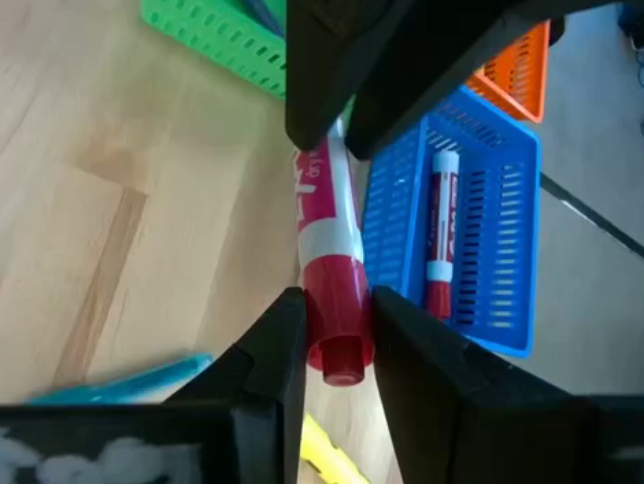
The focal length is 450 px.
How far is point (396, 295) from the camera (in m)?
0.100
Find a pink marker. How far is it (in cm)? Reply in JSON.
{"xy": [330, 244], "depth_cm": 11.1}
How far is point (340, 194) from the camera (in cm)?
12.1
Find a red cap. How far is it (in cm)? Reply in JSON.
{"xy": [437, 287], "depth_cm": 29.6}
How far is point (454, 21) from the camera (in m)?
0.114
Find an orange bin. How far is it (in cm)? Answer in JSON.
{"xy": [511, 77], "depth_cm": 34.4}
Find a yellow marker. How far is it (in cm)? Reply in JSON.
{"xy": [322, 454], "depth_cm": 23.3}
